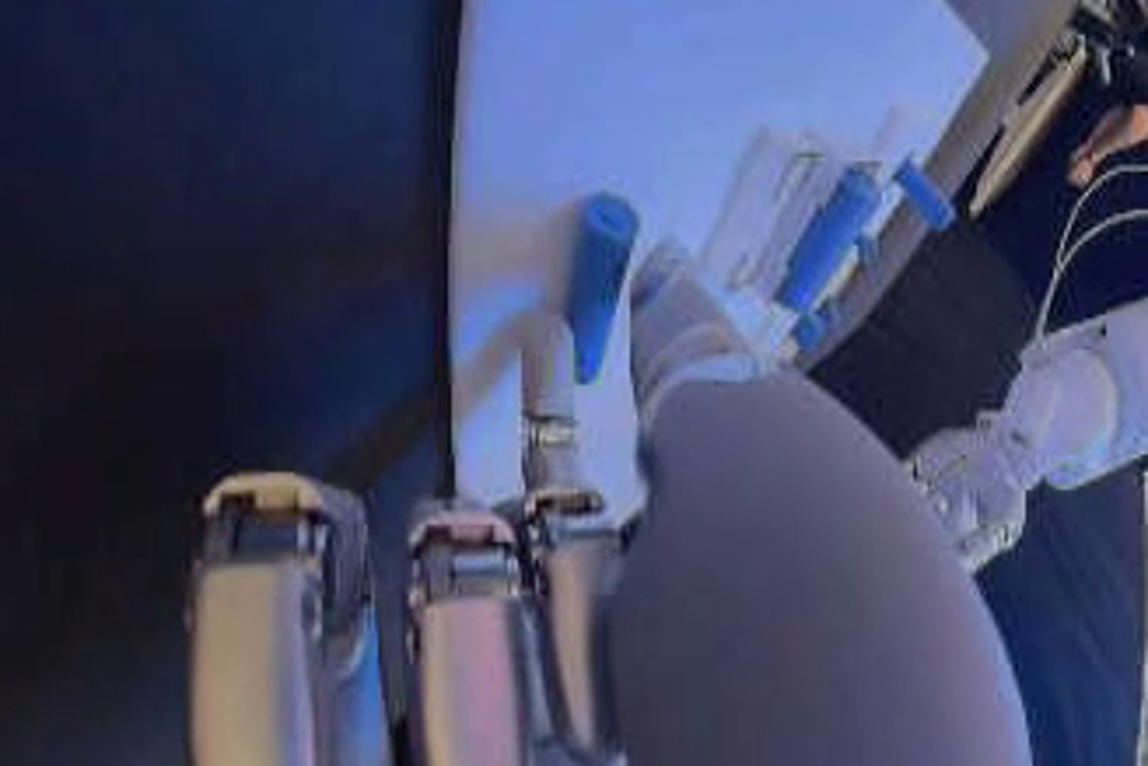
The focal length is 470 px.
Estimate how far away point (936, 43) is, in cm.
18.2
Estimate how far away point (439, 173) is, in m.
0.084
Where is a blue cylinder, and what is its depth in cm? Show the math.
Location: (831, 236)
Endpoints: (785, 303), (871, 175)
Apparent size = sqrt((871 - 785)**2 + (303 - 175)**2) = 154 px
True size ~ 6.2 cm
Distance from the camera = focal length * true size / apparent size = 470 * 6.2 / 154 = 18.9 cm
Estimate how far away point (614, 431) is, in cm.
23.6
